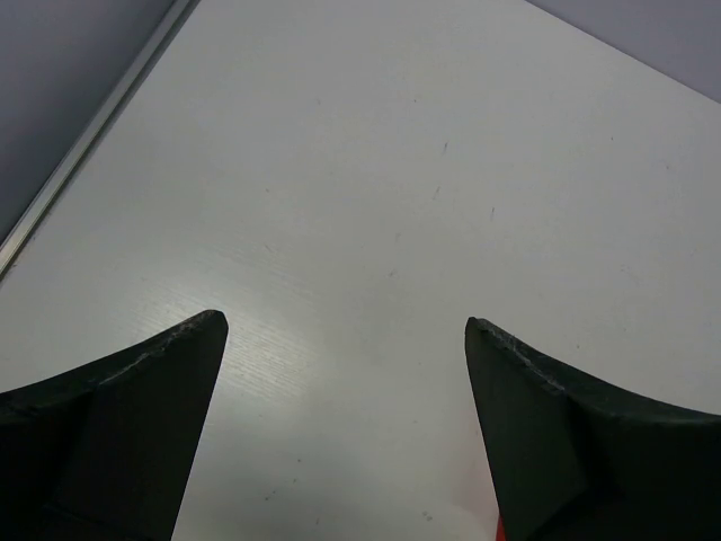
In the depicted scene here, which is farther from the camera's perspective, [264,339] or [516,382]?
[264,339]

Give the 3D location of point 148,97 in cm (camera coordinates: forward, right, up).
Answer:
(41.3, -20.0, 16.7)

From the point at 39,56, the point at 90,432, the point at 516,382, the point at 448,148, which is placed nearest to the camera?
the point at 90,432

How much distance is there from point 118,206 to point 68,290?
81mm

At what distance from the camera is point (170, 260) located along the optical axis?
1.240 feet

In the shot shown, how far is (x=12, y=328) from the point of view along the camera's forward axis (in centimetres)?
33.8

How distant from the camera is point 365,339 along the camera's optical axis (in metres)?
0.398

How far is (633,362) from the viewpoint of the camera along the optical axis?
454 mm

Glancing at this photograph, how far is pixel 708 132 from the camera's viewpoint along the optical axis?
57.4cm

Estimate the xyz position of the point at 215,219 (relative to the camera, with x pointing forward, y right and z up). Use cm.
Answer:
(39.6, -13.0, 5.0)

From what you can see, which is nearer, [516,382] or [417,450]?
[516,382]

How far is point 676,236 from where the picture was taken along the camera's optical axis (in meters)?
0.512

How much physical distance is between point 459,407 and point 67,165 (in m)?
0.410

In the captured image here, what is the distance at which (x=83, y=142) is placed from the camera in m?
0.396

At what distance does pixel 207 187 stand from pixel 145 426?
33.8cm

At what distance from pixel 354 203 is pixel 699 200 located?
0.435m

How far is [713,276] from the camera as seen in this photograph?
0.509 meters

